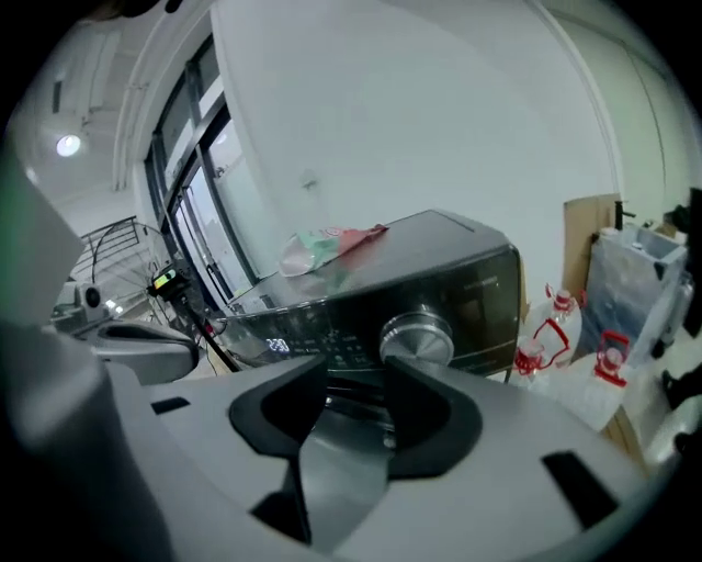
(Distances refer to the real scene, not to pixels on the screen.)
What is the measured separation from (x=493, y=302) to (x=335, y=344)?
0.519ft

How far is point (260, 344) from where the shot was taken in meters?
0.230

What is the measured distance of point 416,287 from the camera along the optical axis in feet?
0.415

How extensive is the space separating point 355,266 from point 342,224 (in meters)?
0.743

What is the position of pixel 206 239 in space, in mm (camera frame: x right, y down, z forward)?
(-2155, -550, 1886)

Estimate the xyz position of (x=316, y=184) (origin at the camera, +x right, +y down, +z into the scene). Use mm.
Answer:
(-218, -524, 847)

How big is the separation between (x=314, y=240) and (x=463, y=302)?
24.7 centimetres

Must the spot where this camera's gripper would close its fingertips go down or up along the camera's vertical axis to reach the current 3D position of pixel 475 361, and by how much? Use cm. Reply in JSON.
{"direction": "down", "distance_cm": 3.2}

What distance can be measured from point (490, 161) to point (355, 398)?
1.003 metres

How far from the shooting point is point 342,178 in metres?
0.791

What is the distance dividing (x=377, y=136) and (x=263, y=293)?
2.761 ft

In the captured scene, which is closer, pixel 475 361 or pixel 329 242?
pixel 475 361

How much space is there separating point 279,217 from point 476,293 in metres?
1.145

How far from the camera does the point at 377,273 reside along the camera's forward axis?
0.528 feet

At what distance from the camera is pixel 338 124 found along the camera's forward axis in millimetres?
664

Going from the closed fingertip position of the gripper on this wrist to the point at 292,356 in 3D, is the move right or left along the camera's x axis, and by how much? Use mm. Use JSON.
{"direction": "left", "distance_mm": 80}

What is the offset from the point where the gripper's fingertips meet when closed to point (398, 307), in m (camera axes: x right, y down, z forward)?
(0.044, -0.027, 0.030)

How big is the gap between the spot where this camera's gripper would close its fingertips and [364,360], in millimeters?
76

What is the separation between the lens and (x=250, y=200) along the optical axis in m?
1.386

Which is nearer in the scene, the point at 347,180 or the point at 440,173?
the point at 440,173

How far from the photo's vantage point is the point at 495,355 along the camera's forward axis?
126mm

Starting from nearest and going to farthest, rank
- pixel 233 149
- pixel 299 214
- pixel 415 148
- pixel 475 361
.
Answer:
pixel 475 361 → pixel 415 148 → pixel 299 214 → pixel 233 149

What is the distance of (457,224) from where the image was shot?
0.216 m

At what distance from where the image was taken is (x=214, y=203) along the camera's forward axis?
147.5 cm

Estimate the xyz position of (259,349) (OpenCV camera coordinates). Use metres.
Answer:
(-0.160, 0.120, 0.240)

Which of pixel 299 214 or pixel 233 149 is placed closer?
pixel 299 214

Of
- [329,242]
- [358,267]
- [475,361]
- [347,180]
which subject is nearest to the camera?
[475,361]
